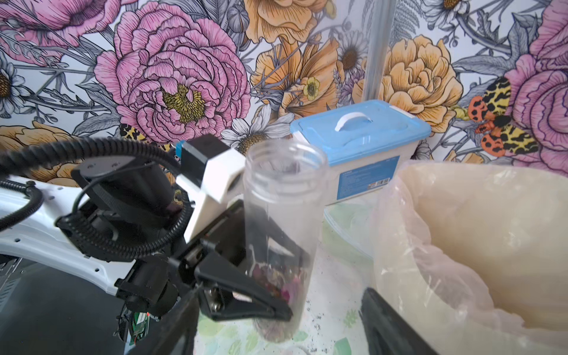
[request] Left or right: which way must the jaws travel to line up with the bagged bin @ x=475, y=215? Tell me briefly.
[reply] Right, judging by the image.
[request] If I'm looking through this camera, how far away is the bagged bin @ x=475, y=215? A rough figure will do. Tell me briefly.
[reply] About 31 cm.
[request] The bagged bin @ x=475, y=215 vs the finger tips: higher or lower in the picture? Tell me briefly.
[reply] The bagged bin @ x=475, y=215 is higher in the picture.
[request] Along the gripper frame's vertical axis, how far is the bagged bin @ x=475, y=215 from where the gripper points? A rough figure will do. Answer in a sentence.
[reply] Move 9 cm down.
